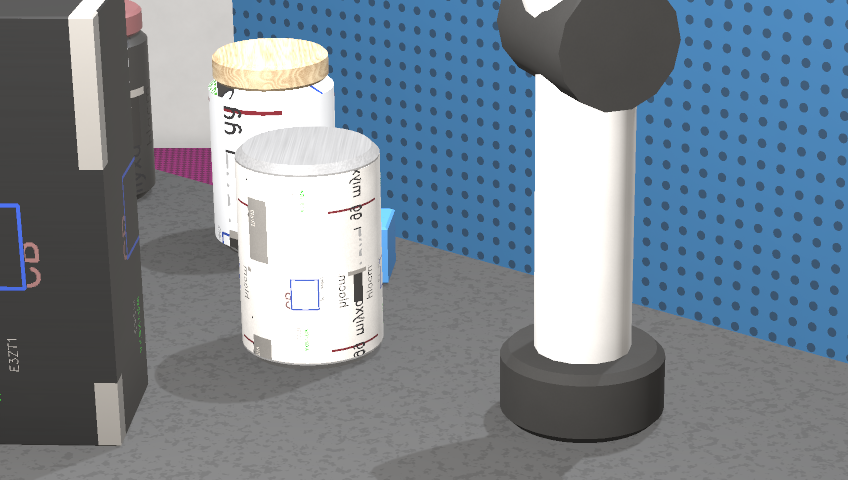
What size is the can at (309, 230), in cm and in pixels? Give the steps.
True span ≈ 12.6 cm
Edge pixels: (306, 126), (313, 368)
Apparent span = √((313 - 306)² + (368 - 126)²) = 242 px
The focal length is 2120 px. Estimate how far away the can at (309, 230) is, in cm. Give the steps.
Depth = focal length · true span / apparent span = 2120 · 12.6 / 242 = 110.4 cm
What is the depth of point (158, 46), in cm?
443.4
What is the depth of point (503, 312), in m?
1.155
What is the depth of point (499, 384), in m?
1.065
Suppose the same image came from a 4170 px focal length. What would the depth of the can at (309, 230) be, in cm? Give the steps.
Depth = focal length · true span / apparent span = 4170 · 12.6 / 242 = 217.1 cm
